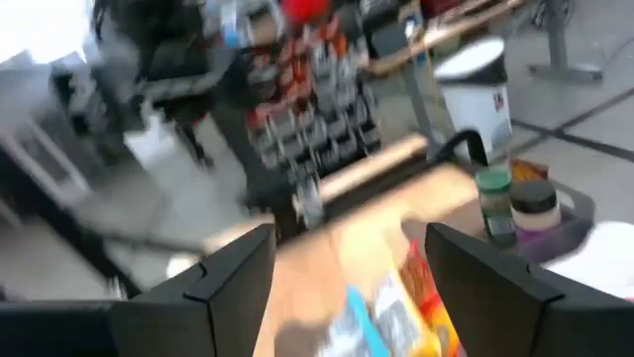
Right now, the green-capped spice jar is 37.0 centimetres from the gripper tips.
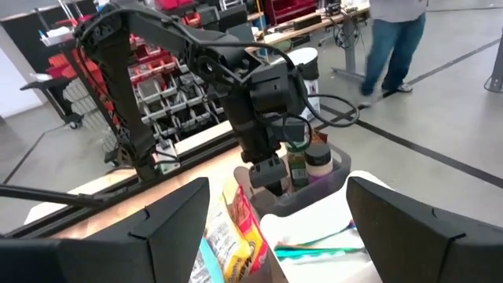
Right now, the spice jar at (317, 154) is 33.6 centimetres from the gripper tips.
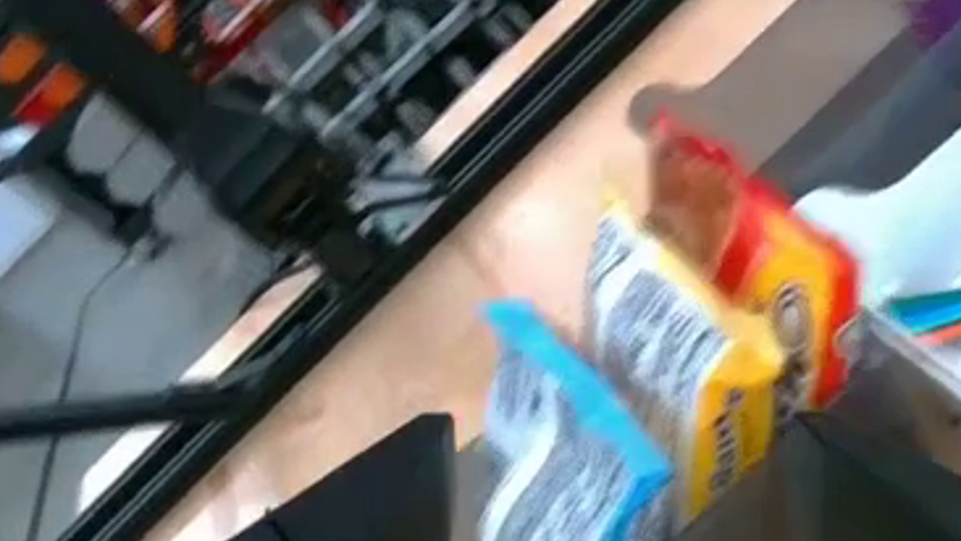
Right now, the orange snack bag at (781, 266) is 15.8 centimetres from the gripper tips.
